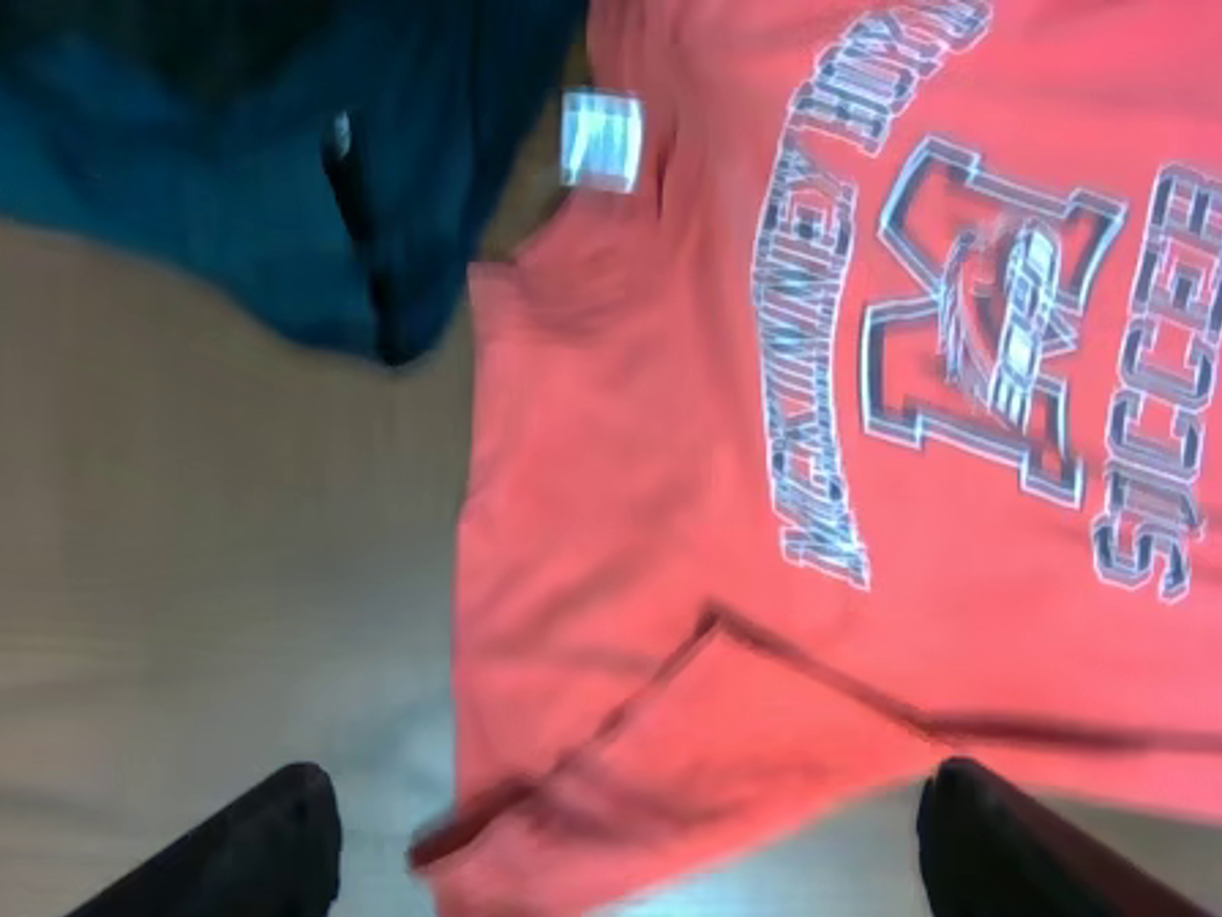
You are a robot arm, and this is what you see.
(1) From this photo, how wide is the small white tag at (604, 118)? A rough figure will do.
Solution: About 3 cm.
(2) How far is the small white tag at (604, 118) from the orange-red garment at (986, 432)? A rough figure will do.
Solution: Somewhere around 23 cm.
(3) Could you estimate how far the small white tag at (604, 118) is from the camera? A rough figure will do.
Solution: 40 cm.
